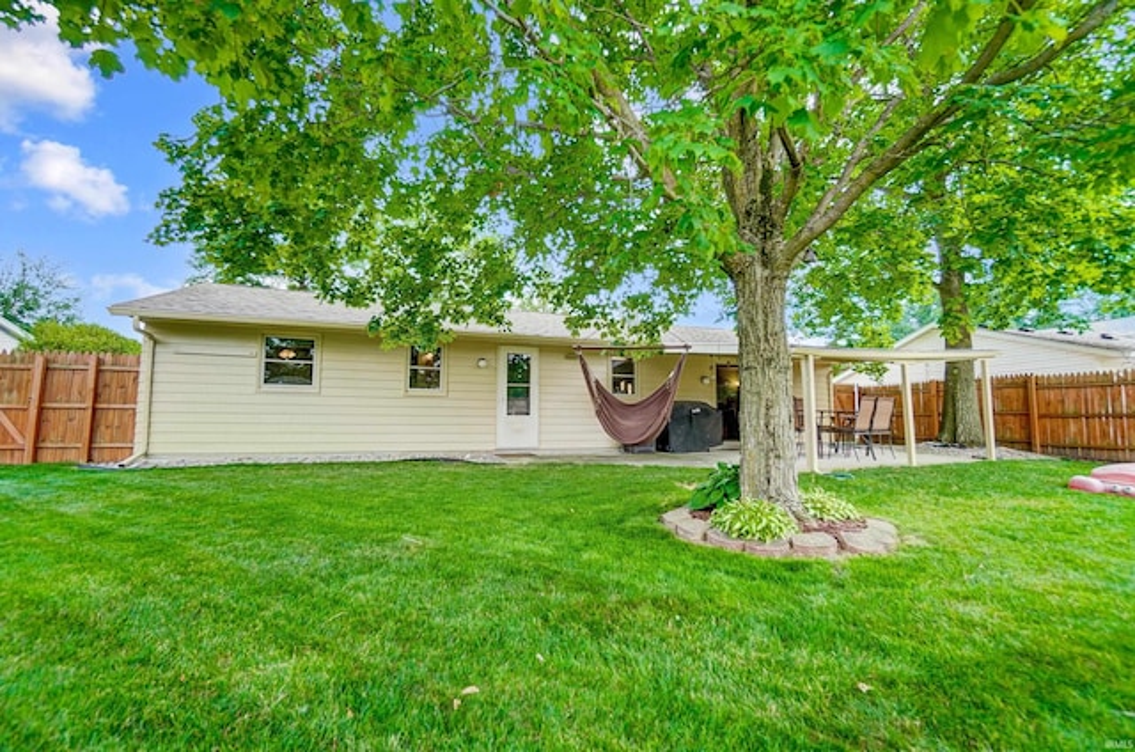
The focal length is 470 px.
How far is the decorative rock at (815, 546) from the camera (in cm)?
302.7
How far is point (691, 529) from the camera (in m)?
3.416
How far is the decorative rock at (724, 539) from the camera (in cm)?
318.2
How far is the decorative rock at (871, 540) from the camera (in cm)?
313.0
